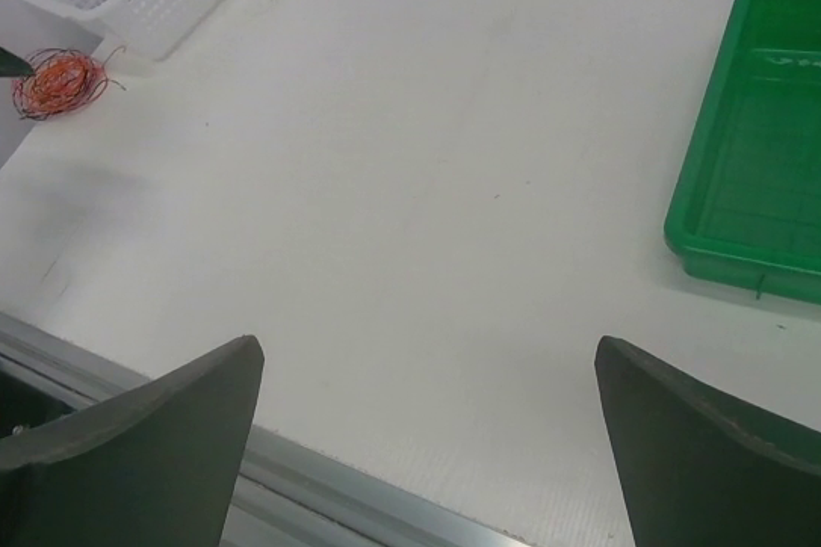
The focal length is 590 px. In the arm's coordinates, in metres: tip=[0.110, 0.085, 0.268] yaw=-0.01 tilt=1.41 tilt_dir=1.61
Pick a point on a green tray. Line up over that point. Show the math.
Green tray: at (793, 204)
Spot straight below the gripper: (564, 500)
Offset right in the image ~ 0.184 m
Offset up in the image ~ 0.197 m
Image right, in the arm's axes = (cos(yaw), sin(yaw)) = (cos(-0.01), sin(-0.01)) = (1.000, -0.010)
Image up, in the arm's axes = (-sin(yaw), cos(yaw)) = (0.010, 1.000)
Move = offset right * image right + offset up * image up = 0.184 * (1.000, -0.010) + 0.197 * (0.010, 1.000) = (0.186, 0.195) m
Goal = tip + move = (0.110, 0.085) + (0.186, 0.195) = (0.296, 0.280) m
Length of the move = sqrt(0.186**2 + 0.195**2) = 0.269 m
Lined up before moving (within 0.02 m)? 0.269 >= 0.02, so no
